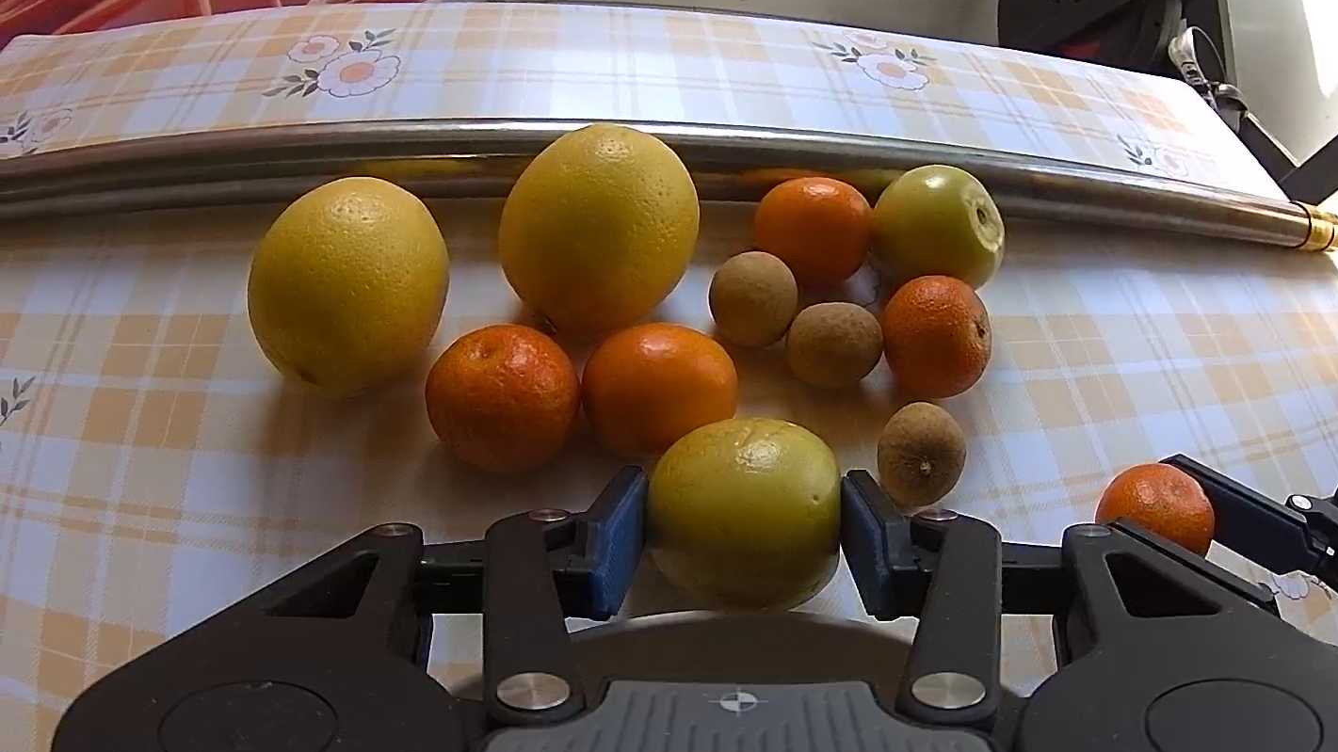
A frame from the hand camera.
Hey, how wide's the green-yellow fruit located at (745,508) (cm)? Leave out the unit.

3.7

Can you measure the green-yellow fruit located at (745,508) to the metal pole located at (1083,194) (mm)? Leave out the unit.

231

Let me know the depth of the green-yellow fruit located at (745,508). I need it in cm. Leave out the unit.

12.6

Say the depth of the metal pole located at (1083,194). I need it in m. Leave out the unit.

0.279

